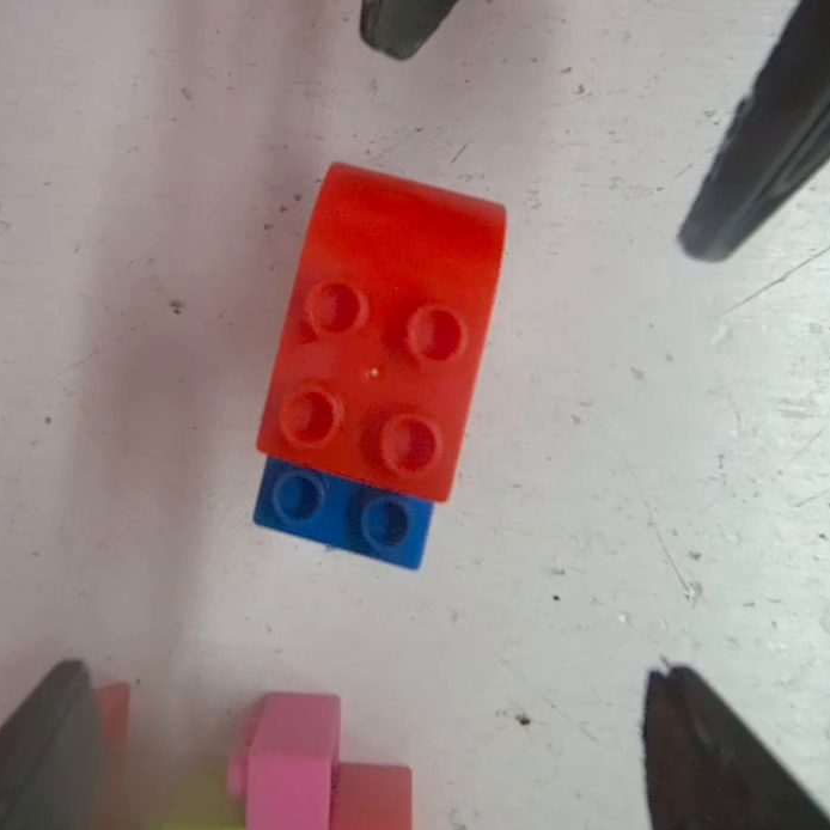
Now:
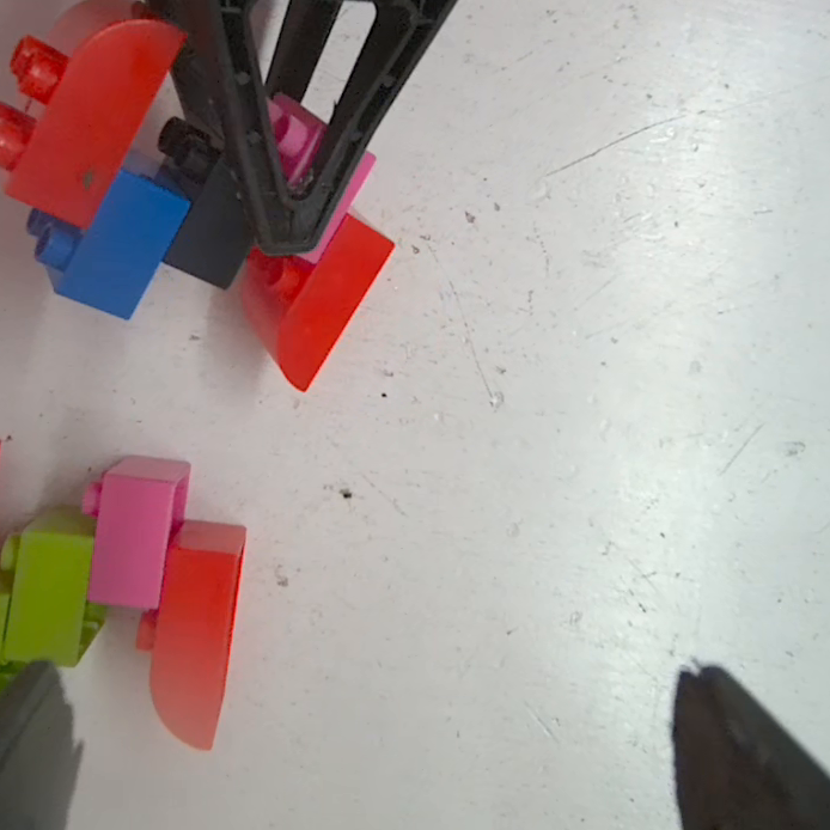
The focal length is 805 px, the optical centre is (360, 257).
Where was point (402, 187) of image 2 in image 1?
[552, 346]
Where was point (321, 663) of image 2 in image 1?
out of view
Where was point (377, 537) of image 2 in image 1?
[566, 769]
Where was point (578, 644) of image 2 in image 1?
out of view
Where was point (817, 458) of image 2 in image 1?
out of view
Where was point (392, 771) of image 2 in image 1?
out of view
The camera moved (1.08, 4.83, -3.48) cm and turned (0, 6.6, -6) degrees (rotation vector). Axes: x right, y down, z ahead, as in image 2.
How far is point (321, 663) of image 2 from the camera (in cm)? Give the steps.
Match in image 1: out of view, so can't triangulate
Depth ≈ 24.6 cm
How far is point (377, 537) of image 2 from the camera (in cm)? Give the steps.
Match in image 1: (566, 769)
Lens distortion: small, but non-square pixels can throw off triangulation
Depth ≈ 25.0 cm
